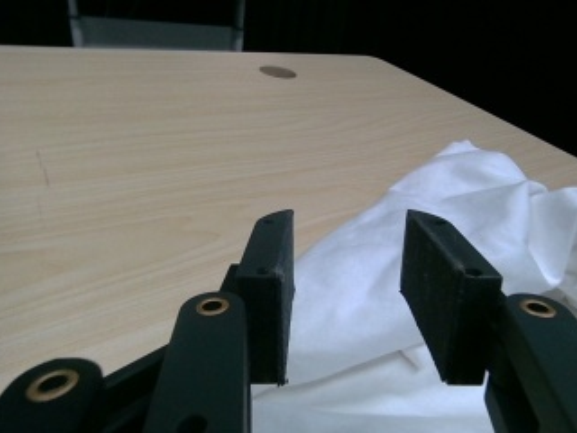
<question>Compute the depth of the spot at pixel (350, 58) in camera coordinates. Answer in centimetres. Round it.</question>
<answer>66</answer>
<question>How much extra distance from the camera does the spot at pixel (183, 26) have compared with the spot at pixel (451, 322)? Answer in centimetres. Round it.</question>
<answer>187</answer>
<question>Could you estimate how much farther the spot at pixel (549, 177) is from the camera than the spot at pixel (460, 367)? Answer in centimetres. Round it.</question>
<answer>31</answer>
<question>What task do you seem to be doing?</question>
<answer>Picking up or folding a cloth</answer>
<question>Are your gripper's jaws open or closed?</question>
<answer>Open</answer>
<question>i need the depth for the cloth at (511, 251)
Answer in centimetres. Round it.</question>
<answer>20</answer>
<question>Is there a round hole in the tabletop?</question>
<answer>Yes, there is a round hole near the far edge of the table.</answer>
